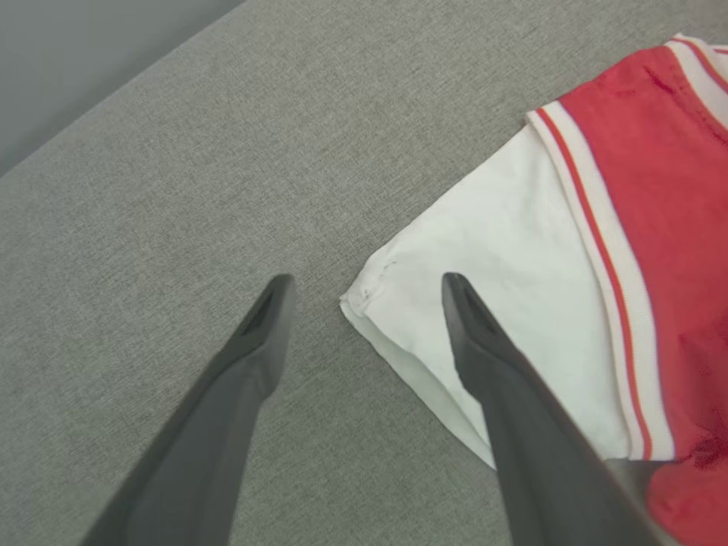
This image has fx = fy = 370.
(1) Could you estimate how far point (621, 327) is from the camera?
Solution: 16.2 cm.
(2) the depth at point (299, 33)?
Solution: 19.5 cm.
(3) how far away is point (57, 391) from the camera in this shot
Solution: 16.9 cm.
(4) please estimate depth for point (207, 258)
Solution: 17.5 cm.
